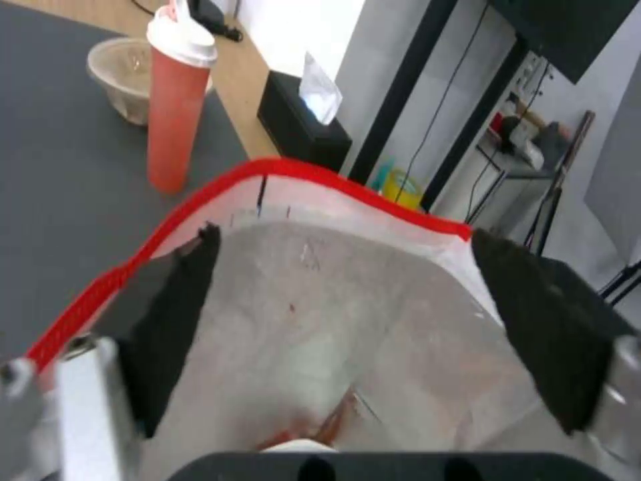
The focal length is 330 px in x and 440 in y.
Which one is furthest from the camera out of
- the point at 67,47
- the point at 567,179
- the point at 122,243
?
the point at 567,179

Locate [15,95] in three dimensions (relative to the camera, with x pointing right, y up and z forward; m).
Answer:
(-0.481, 0.173, 0.506)

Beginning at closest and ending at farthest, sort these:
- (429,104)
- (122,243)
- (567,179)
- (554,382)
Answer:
(554,382), (122,243), (429,104), (567,179)

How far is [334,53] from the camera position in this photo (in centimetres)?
81.6

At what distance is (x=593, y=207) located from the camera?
4.968 feet

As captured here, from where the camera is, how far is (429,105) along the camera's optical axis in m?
1.079

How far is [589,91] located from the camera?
2080 millimetres

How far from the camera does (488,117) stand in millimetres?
1200

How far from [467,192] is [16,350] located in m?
1.773

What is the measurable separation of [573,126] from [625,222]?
1161 mm

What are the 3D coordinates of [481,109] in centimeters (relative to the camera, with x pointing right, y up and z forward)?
(58.7, 36.3, 118.3)

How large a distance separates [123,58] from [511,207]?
215.2 cm

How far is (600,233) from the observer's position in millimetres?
2206

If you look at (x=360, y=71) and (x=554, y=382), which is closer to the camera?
(x=554, y=382)

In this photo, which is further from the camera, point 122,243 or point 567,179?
point 567,179

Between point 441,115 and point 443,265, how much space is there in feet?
3.484

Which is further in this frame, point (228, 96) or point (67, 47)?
point (228, 96)

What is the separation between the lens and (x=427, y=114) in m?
1.103

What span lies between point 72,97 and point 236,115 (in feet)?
1.035

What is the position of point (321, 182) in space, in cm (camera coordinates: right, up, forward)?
(0.0, 2.6, 19.1)

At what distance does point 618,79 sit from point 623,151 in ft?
3.153

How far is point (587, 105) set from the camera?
6.913 feet

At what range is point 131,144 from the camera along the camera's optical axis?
0.560m
